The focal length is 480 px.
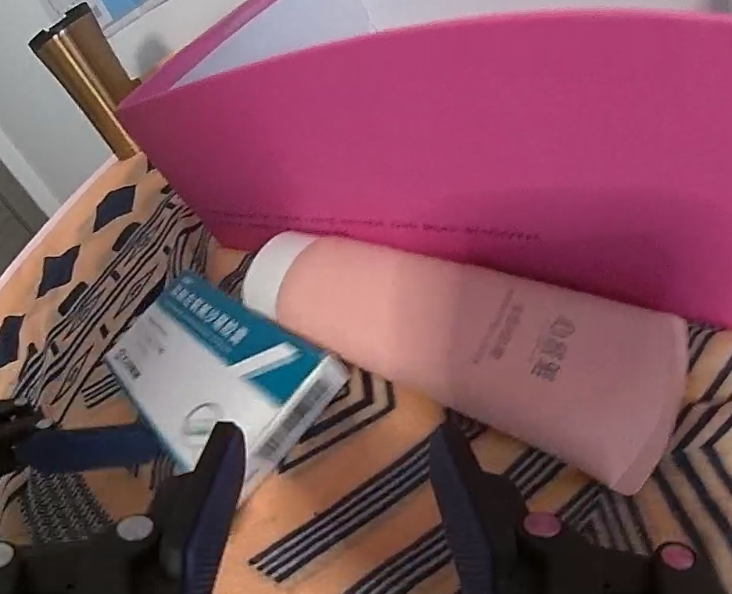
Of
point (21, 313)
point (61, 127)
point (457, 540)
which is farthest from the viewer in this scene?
point (61, 127)

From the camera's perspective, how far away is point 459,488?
0.092m

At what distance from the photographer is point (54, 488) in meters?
0.192

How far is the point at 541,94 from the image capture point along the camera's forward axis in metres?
0.106

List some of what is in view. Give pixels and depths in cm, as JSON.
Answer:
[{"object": "pink plastic tube", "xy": [479, 356], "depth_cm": 14.4}, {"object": "open magenta cardboard box", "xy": [511, 135], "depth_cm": 12.1}]

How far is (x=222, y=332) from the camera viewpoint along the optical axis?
7.50 inches

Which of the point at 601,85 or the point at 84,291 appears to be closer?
the point at 601,85

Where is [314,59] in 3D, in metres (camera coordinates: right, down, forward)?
(-0.014, -0.070, 0.129)

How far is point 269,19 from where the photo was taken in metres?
0.277

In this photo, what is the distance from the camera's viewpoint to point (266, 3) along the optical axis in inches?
10.76

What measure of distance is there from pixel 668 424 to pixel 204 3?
1.916 ft

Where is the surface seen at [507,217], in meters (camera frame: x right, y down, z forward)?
(0.045, -0.025, 0.147)

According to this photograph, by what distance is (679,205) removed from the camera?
0.108 metres

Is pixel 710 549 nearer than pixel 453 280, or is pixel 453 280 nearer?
pixel 710 549

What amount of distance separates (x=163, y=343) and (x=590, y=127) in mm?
186

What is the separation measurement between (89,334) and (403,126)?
245mm

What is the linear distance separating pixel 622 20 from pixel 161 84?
22.8 centimetres

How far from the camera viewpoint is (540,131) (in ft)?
0.378
